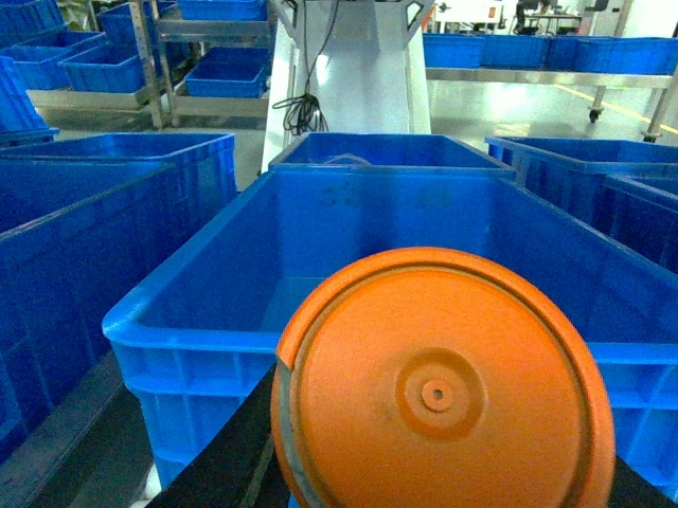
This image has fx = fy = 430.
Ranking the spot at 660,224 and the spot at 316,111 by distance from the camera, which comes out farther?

The spot at 316,111

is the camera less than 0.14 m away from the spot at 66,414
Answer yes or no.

No

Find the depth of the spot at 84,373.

0.40 m

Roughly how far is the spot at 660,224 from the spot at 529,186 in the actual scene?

0.32 m

